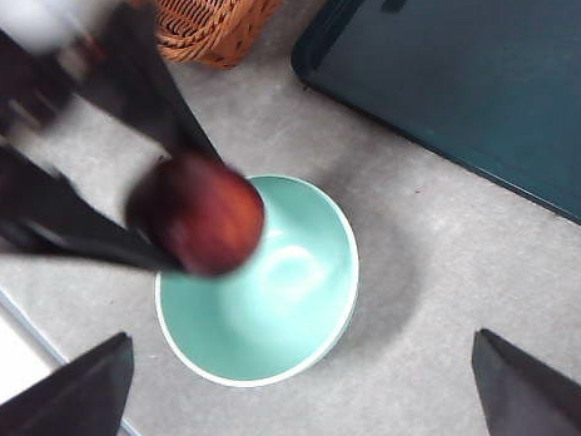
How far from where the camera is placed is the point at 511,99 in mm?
352

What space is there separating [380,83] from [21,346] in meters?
0.318

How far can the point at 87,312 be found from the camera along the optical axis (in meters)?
0.407

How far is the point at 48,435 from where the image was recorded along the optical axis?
90 millimetres

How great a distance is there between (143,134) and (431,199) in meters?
0.183

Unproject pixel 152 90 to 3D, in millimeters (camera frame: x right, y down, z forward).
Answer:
(-57, -52, 233)

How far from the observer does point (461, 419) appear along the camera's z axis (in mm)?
303

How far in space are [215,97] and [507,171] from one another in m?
0.222

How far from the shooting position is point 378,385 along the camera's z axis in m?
0.324

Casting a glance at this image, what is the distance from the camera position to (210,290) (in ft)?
1.179

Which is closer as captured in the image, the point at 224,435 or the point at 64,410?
the point at 64,410

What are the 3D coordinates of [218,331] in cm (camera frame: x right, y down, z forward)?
(-4.4, 7.0, 34.9)

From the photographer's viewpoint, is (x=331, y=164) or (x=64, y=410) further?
(x=331, y=164)

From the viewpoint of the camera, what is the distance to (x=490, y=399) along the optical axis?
111mm

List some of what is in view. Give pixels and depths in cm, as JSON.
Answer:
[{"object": "dark tray", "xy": [506, 78], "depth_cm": 35.8}, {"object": "plum", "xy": [197, 213], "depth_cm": 22.5}]

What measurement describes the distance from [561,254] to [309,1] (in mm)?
264

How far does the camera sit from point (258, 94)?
424 millimetres

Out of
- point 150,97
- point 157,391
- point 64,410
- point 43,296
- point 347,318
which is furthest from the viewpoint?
point 43,296
